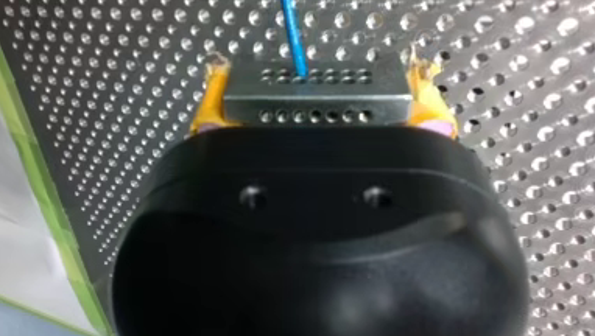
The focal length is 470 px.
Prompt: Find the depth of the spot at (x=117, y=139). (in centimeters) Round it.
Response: 43 cm

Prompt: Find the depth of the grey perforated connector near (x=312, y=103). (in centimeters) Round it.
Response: 12 cm

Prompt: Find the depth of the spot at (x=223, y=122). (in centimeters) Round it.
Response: 12 cm

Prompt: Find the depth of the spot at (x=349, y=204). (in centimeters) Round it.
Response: 7 cm

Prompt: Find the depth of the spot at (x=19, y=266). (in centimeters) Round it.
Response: 68 cm

